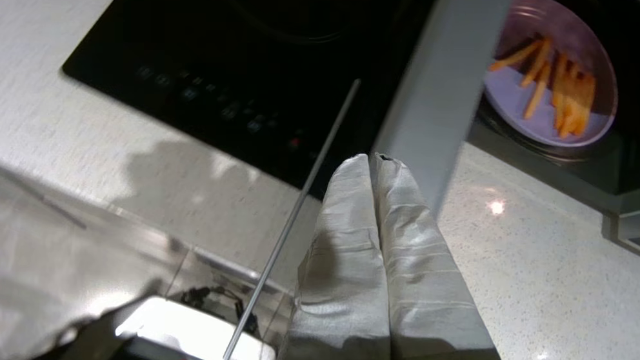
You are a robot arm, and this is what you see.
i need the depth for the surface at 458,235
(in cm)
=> 47.0
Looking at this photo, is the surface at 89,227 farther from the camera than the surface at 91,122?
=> Yes
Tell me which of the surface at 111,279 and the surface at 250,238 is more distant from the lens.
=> surface at 111,279
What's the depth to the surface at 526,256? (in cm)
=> 48.6
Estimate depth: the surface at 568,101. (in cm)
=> 46.4
